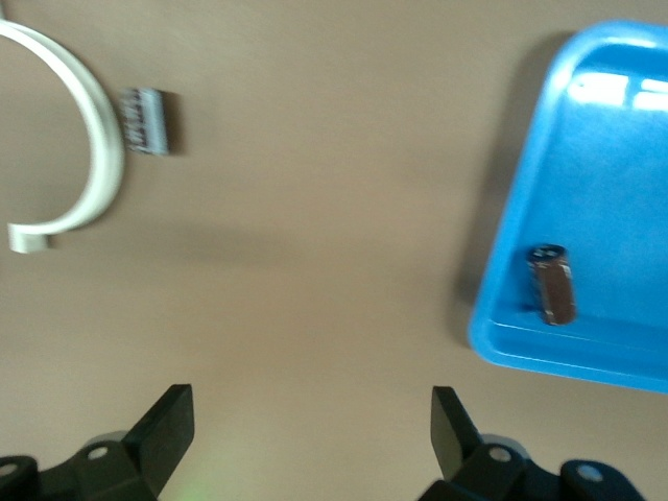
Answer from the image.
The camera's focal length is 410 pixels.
Depth of the spot at [225, 68] from the viewer? (in centimetres) No need to be exact. Spell it out.
Thirty centimetres.

Estimate how far from the lens the spot at [638, 204] is. (in centimetres) No need to be exact. Spell it out.
Thirty-two centimetres.

what depth is the spot at [215, 68] at
(in centimetres) No need to be exact. Spell it out.
Thirty centimetres.

Who's farther from the camera here, the spot at [463, 381] or the spot at [225, 167]?
The spot at [463, 381].

does the spot at [647, 109] sit closer to the lens than the spot at [96, 374] does
True or false?
True.

How distant is the spot at [225, 68] from the spot at [647, 109]? (in centimetres) No need to be exact. Spell it out.
Thirty-one centimetres.

